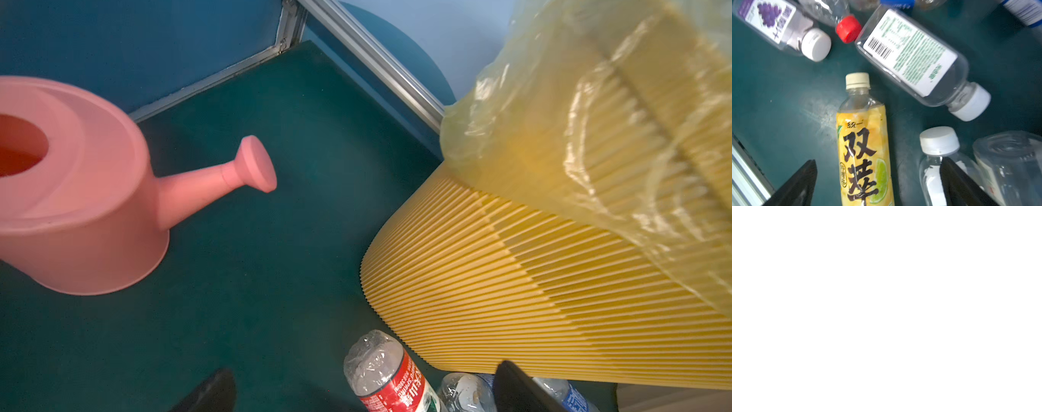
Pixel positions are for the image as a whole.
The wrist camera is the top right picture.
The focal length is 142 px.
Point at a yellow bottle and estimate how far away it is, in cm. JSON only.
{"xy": [865, 123], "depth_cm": 15.9}
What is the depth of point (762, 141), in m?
0.245
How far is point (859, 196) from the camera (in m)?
0.144
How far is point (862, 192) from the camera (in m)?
0.144
